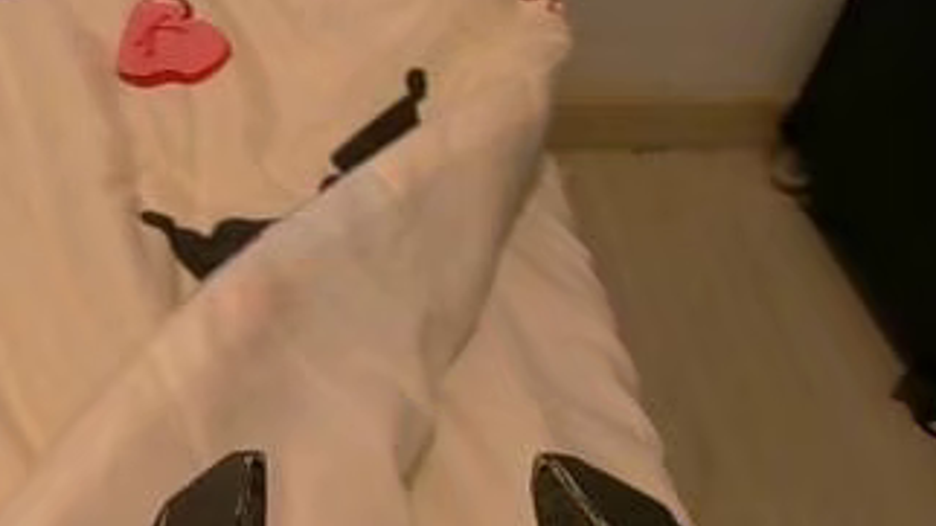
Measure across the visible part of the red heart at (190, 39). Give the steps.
True span ≈ 6.0 cm
Edges: (123, 39), (228, 39)
Span in pixels = 228 − 123 = 105 px
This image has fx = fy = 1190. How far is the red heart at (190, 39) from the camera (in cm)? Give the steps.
Distance = focal length × true span / span in pixels = 1190 × 6.0 / 105 = 68.0 cm
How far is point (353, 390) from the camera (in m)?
0.483
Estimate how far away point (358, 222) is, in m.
0.516
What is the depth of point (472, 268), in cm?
54.3
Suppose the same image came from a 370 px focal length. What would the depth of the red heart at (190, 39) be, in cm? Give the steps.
Distance = focal length × true span / span in pixels = 370 × 6.0 / 105 = 21.1 cm
